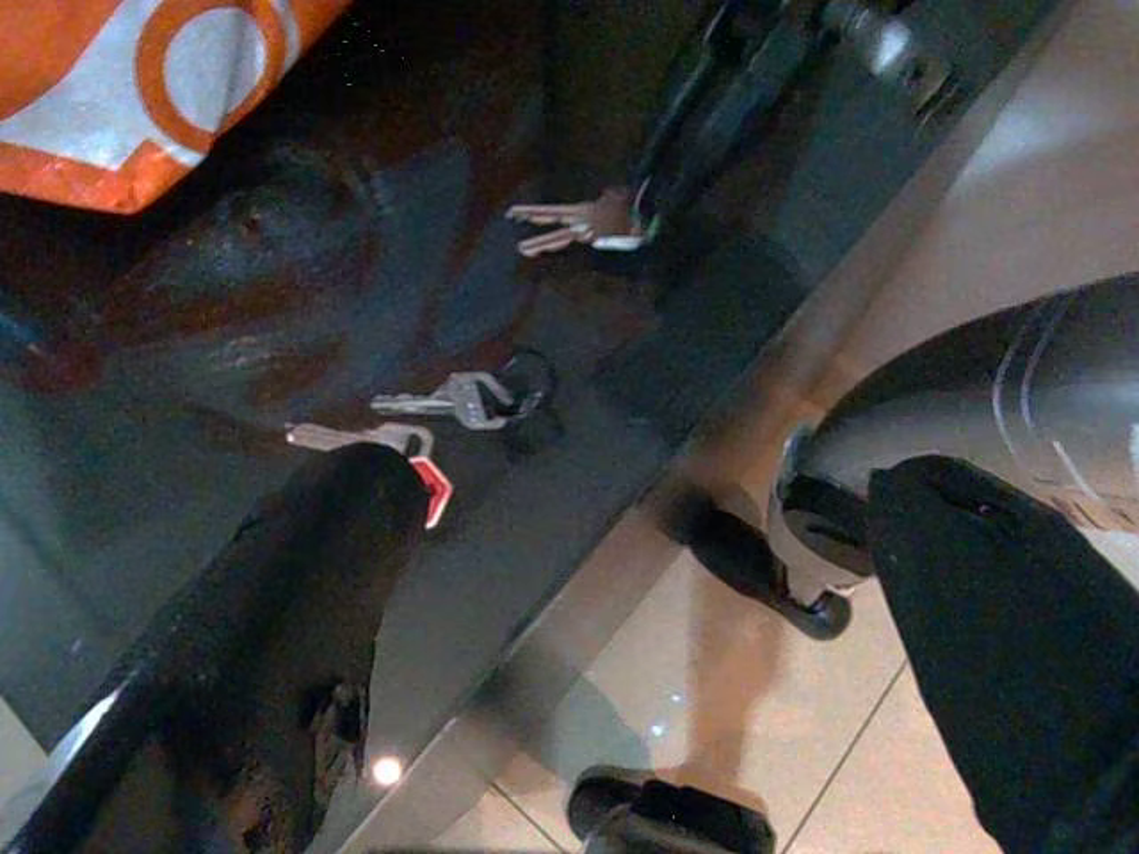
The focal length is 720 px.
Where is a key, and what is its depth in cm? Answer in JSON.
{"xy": [456, 399], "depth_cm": 21.6}
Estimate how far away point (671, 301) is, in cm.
23.6
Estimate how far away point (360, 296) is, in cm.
24.7
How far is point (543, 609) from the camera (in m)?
0.212
